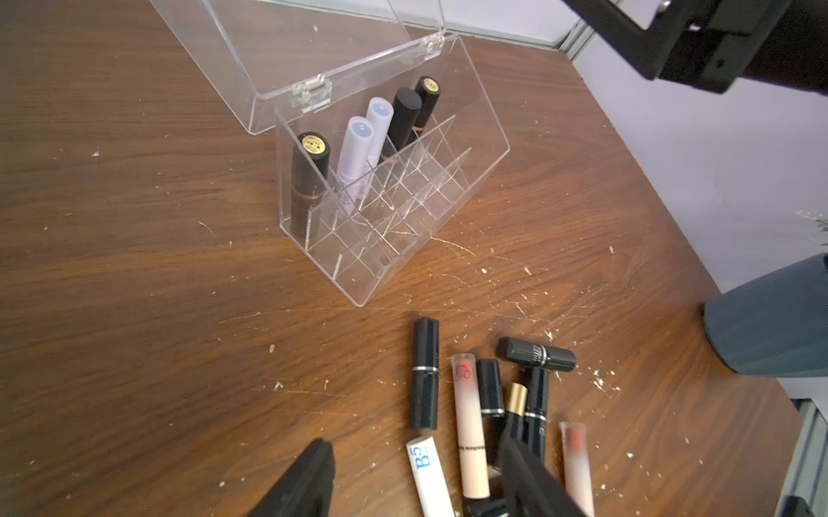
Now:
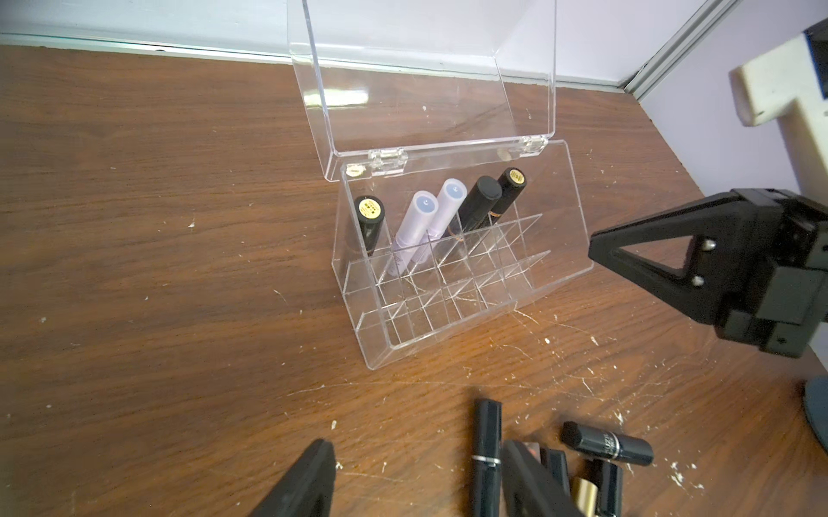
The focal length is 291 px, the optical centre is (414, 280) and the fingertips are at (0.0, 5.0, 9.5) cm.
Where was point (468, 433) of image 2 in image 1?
[409, 351]
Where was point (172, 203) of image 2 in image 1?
[69, 130]
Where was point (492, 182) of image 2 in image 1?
[410, 92]
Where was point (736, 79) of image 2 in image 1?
out of view
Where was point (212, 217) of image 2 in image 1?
[120, 147]
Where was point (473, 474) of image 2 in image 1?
[414, 384]
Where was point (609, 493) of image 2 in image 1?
[538, 393]
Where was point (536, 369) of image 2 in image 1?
[474, 295]
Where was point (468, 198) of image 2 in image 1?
[394, 114]
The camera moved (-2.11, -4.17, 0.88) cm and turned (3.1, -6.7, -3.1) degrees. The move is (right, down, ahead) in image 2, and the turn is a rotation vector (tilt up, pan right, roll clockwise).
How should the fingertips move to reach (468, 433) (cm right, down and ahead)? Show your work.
In image 1: (409, 351)
Lens distortion: small, but non-square pixels can throw off triangulation
Depth by eye ~ 22.1 cm
Right of the camera ~ 4.1 cm
Down from the camera ~ 10.8 cm
Offset = (right, down, depth) - fingertips = (4.1, 10.8, 22.1) - (0.0, 5.0, 9.5) = (4.1, 5.8, 12.6) cm
Would closing now pinch that exact spot? no
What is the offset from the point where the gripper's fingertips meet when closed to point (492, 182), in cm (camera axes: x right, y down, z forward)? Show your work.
In image 1: (410, 92)
Lens distortion: small, but non-square pixels can throw off triangulation
Depth by eye ~ 20.9 cm
Right of the camera ~ 5.6 cm
Down from the camera ~ -6.6 cm
Offset = (right, down, depth) - fingertips = (5.6, -6.6, 20.9) - (0.0, 5.0, 9.5) = (5.6, -11.6, 11.4) cm
Would closing now pinch that exact spot? no
